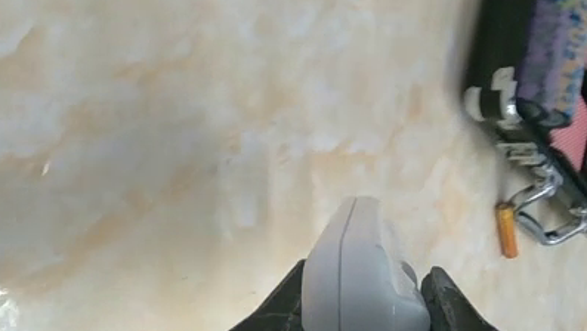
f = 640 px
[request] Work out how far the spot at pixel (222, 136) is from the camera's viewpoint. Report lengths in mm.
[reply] 244 millimeters
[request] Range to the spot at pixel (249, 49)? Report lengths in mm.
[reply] 252 millimeters
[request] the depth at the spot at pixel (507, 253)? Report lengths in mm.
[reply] 447 millimeters
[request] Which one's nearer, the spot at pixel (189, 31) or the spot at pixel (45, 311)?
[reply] the spot at pixel (45, 311)
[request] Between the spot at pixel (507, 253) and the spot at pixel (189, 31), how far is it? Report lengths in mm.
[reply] 309 millimeters
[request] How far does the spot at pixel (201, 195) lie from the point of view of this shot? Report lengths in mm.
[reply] 238 millimeters
